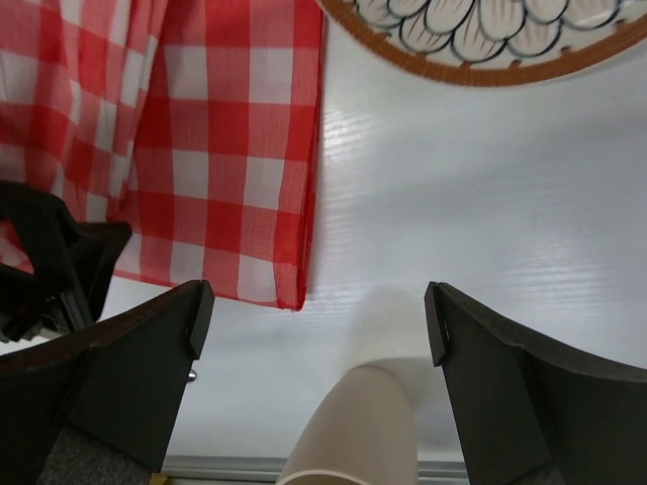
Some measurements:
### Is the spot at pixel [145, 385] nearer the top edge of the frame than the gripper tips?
No.

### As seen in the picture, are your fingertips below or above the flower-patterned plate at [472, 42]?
Below.

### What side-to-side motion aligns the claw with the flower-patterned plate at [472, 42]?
Right by 0.074 m.

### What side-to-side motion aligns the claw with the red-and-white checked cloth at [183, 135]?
Left by 0.094 m.

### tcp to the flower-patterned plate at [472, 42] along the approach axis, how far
0.118 m.

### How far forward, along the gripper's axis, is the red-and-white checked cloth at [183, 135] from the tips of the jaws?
0.140 m.

